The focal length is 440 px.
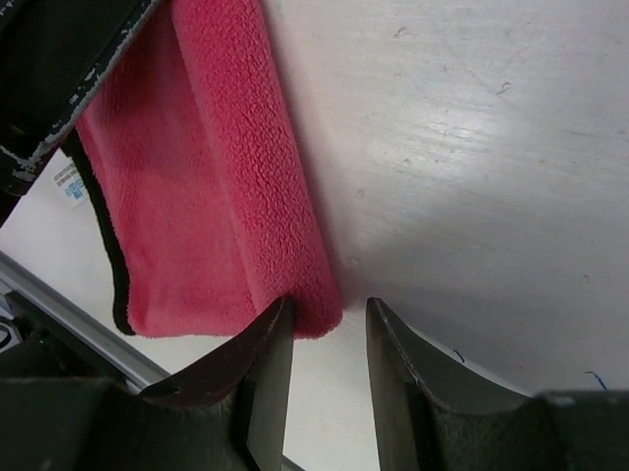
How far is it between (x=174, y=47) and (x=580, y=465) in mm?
160

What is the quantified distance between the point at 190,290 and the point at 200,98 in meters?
0.083

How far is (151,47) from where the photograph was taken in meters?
0.156

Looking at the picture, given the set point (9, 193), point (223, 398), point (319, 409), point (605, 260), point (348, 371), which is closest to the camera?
point (223, 398)

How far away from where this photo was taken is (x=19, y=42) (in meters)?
0.117

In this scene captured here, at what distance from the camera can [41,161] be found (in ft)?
0.387

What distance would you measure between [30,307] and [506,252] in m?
0.449

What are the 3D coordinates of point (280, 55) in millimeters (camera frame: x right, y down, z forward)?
(-10, -54, 136)

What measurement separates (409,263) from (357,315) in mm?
34

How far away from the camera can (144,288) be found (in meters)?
0.207

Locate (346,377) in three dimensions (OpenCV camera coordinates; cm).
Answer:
(1.3, 5.9, 18.0)

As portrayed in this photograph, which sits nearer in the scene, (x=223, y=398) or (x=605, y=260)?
(x=223, y=398)

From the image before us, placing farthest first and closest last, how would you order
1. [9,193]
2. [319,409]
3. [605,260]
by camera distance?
[319,409]
[9,193]
[605,260]

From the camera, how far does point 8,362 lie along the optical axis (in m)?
0.373

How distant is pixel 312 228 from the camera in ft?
0.481

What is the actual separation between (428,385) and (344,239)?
0.263ft

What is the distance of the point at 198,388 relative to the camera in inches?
2.90

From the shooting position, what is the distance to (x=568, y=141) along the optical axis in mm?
95

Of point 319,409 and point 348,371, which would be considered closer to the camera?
point 348,371

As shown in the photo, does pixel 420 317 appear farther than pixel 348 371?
No

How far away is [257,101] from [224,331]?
0.313ft

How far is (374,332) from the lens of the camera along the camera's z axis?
0.395ft

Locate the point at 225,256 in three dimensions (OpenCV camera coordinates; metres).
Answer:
(-0.034, 0.008, 0.173)
